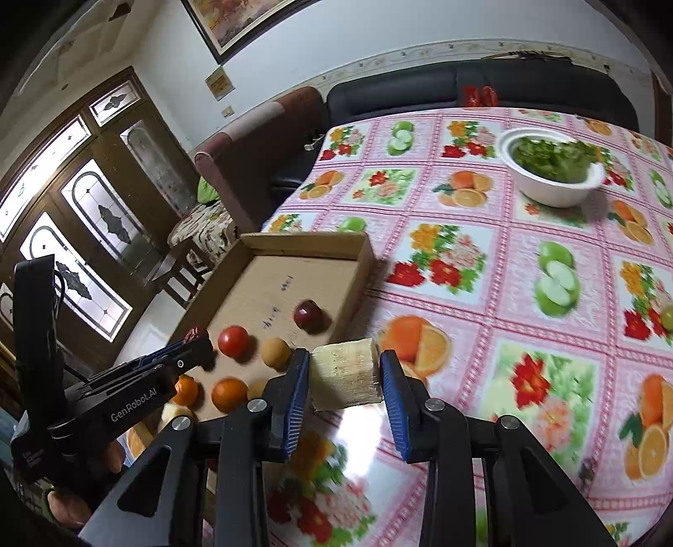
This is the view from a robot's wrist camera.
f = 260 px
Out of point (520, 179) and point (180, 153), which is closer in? Point (520, 179).
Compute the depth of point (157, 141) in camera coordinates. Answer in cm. 207.8 cm.
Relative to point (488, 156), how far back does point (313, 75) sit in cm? 104.5 cm.
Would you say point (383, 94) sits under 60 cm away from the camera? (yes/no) No.
